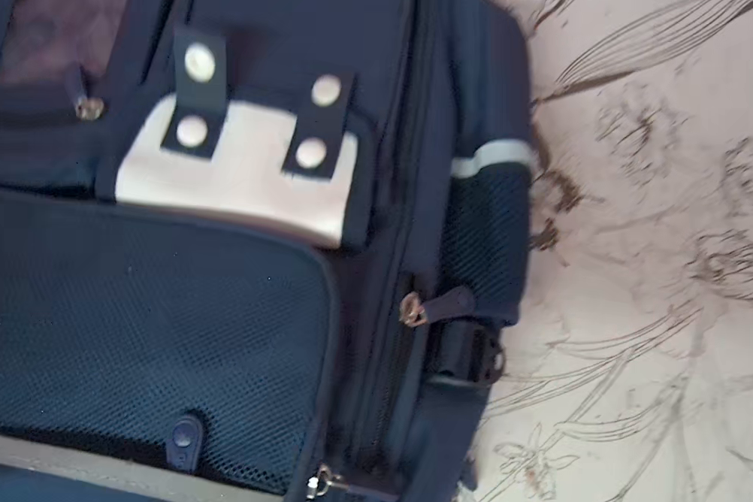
(1) I need to know whether the black buckle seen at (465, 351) is too wide for fingers that open to 20 mm. Is it?
Solution: Yes.
(2) Imagine someone sliding the black buckle over to the bag seen at (134, 364). Right or left, in the image?
Solution: Left.
